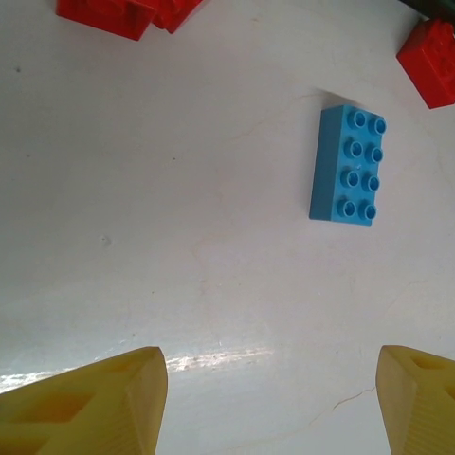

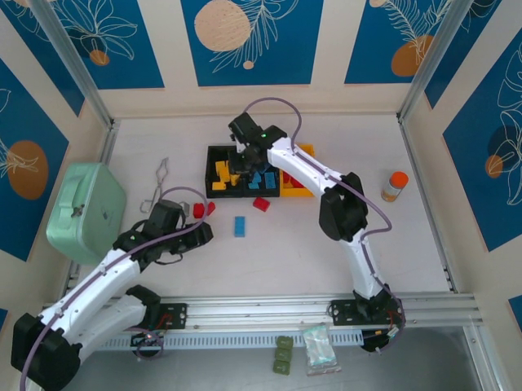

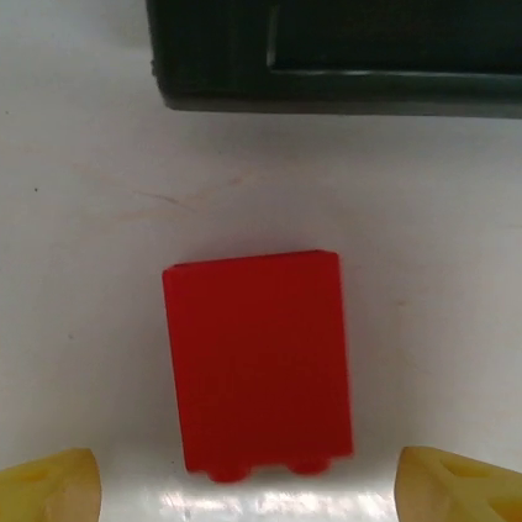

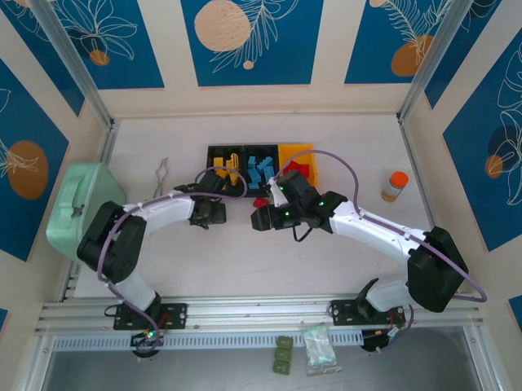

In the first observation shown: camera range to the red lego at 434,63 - 23.4 centimetres
